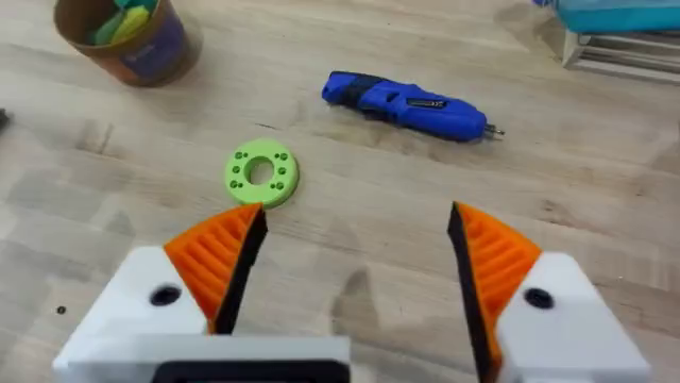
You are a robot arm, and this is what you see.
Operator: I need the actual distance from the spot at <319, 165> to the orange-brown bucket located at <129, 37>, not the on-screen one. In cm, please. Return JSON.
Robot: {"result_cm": 27.0}
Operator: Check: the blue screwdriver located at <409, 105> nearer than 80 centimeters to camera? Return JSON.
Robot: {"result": true}
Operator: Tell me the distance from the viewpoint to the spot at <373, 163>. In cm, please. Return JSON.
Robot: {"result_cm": 49.1}
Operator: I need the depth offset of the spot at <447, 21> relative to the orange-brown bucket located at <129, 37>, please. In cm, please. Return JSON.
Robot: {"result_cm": 9.2}
